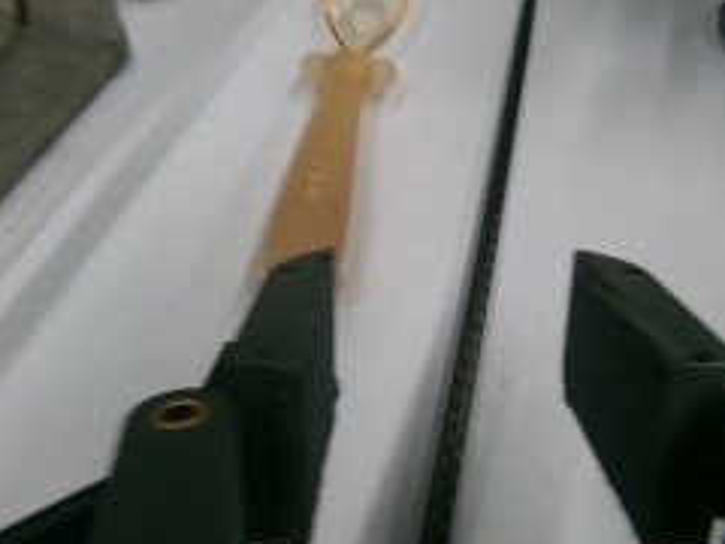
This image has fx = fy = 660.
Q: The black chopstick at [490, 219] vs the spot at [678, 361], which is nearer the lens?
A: spot at [678, 361]
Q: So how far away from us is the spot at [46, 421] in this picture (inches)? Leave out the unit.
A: 5.5
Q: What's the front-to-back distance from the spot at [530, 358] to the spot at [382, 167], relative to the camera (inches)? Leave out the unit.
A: 1.2
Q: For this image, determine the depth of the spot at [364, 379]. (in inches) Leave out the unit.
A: 5.7
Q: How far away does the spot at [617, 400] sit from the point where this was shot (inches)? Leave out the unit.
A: 3.2
